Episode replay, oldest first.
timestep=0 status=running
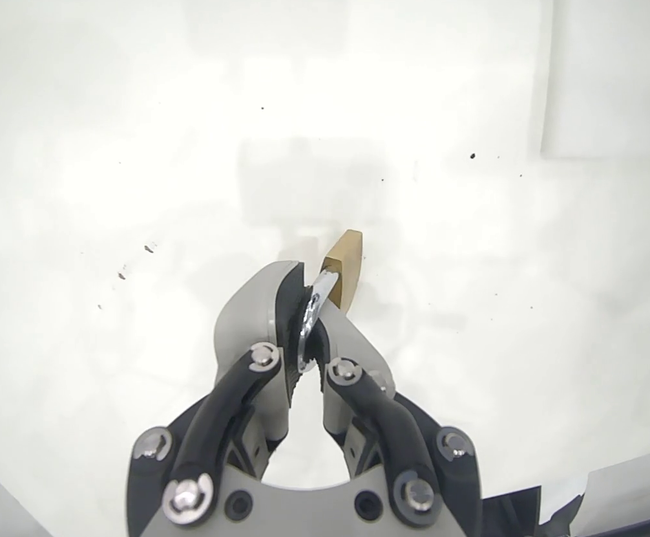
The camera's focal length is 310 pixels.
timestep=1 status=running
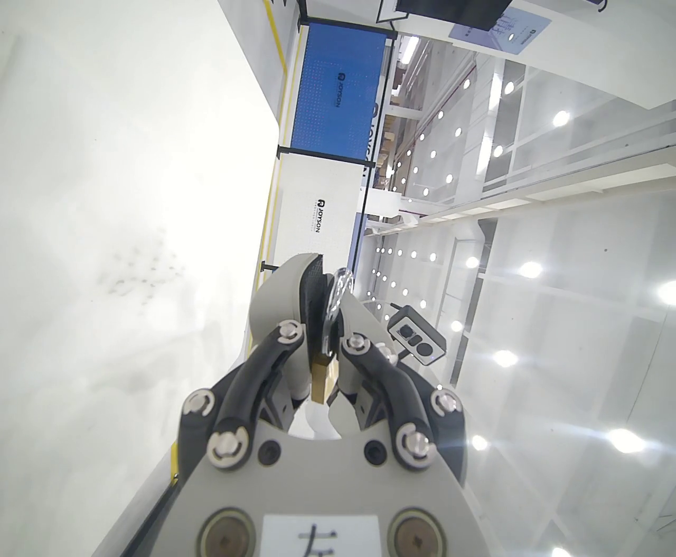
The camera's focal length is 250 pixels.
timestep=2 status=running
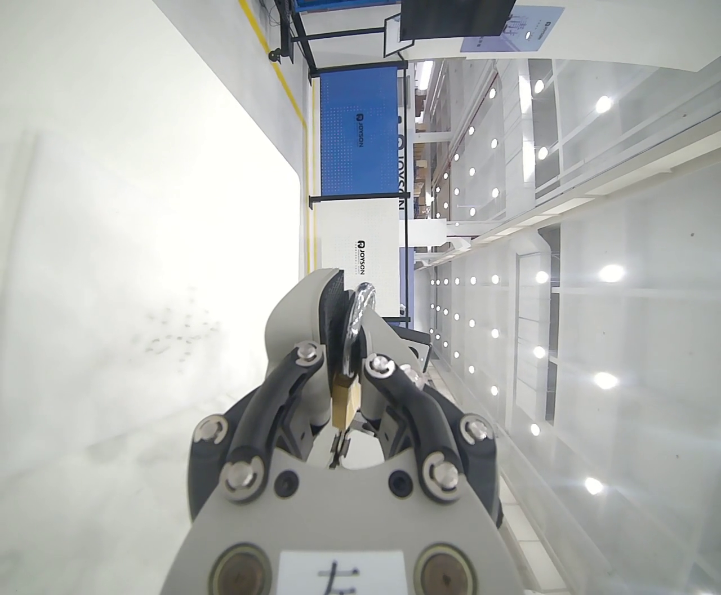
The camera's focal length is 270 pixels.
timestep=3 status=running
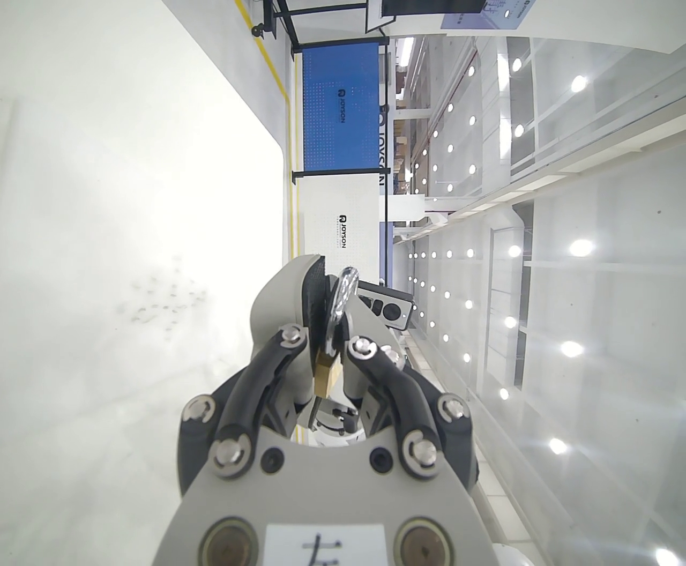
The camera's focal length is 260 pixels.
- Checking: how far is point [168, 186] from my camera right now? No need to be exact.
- About 258 mm
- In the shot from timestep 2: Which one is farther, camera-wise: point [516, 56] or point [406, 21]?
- Point [516, 56]
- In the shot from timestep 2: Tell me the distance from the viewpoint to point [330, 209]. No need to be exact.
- About 3202 mm
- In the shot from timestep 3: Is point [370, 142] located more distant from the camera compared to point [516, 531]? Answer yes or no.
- No
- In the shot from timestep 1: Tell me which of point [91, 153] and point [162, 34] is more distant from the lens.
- Point [162, 34]
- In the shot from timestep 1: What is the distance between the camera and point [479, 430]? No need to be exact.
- About 5090 mm
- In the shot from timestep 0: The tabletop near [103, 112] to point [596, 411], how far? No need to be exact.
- About 347 mm
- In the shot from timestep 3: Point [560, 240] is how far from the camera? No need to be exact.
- About 4373 mm
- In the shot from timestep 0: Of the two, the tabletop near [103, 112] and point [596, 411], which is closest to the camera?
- The tabletop near [103, 112]
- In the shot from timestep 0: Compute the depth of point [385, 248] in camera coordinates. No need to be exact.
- About 164 mm
